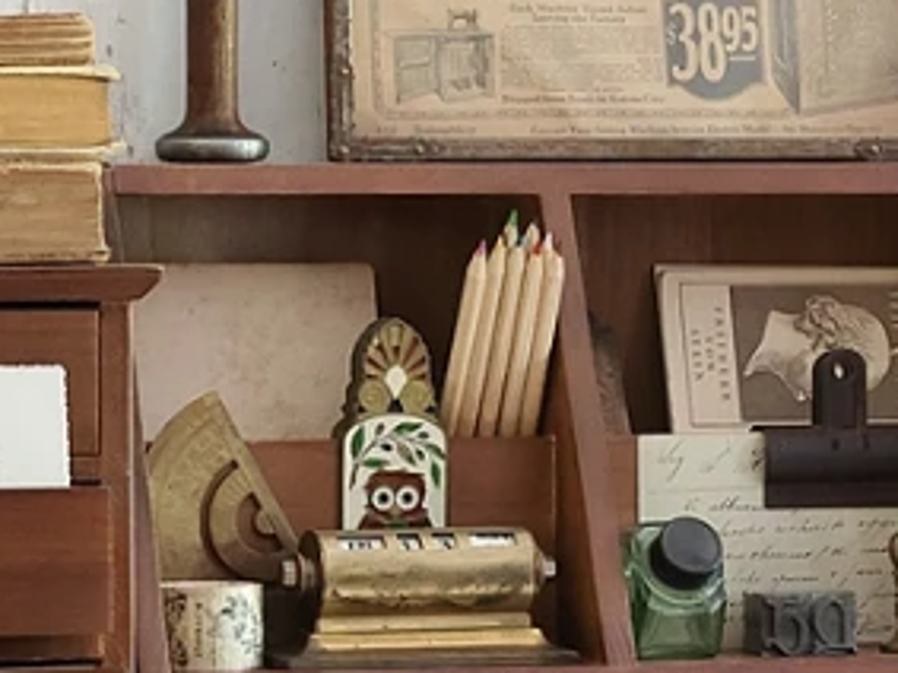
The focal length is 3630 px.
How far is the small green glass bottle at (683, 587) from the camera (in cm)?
343.0
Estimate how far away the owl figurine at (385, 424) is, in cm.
340.2
